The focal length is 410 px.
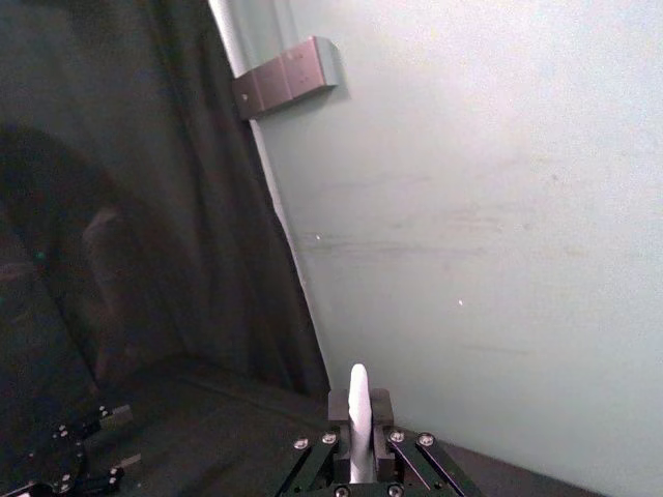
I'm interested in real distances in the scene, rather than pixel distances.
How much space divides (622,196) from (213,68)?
0.802 metres

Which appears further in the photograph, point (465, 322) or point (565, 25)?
point (465, 322)

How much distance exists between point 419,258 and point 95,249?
25.71 inches

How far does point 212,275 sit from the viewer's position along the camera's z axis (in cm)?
95.6

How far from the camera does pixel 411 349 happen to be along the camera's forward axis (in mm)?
868

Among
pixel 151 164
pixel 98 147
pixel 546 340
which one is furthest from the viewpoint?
pixel 151 164

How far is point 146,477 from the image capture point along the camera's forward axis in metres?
0.546

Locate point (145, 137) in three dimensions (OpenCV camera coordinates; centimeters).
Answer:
(-39.0, -23.5, 85.3)

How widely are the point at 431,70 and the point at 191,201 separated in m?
0.571

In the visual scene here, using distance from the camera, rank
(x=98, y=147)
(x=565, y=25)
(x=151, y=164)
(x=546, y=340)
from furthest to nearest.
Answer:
(x=151, y=164) > (x=98, y=147) > (x=546, y=340) > (x=565, y=25)

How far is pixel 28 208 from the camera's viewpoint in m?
0.751

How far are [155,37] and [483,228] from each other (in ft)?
2.473

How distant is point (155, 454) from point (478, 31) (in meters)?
0.774

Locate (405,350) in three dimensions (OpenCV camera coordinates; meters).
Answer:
(0.161, 0.219, 0.880)

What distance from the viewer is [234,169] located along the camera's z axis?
36.66 inches

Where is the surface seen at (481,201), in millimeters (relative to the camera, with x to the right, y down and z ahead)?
(246, -78, 668)

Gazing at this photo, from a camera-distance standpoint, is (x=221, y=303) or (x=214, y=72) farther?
(x=221, y=303)

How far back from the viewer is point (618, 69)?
0.502 meters

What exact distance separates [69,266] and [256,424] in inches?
20.05

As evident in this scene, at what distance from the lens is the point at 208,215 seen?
0.932m

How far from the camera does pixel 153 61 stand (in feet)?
2.756

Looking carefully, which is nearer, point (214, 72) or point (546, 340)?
point (546, 340)

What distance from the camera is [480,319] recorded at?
0.740 m
